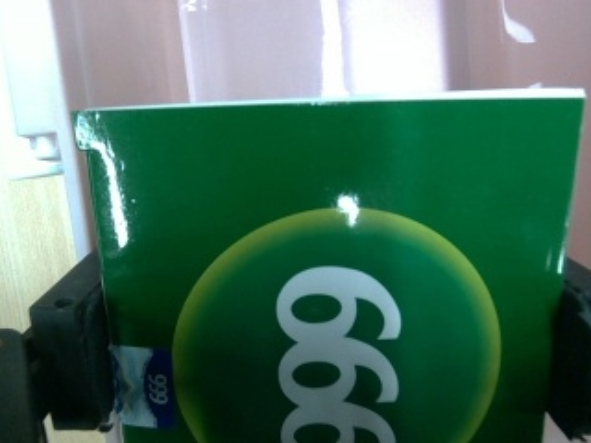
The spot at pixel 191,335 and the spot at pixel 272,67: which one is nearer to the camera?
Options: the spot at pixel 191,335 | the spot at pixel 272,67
the spot at pixel 191,335
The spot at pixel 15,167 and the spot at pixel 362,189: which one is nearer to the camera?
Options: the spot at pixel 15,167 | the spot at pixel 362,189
the spot at pixel 362,189
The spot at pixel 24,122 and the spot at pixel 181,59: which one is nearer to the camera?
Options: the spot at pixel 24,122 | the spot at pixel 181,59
the spot at pixel 24,122
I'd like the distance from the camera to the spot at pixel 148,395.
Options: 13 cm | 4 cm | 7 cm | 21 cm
7 cm
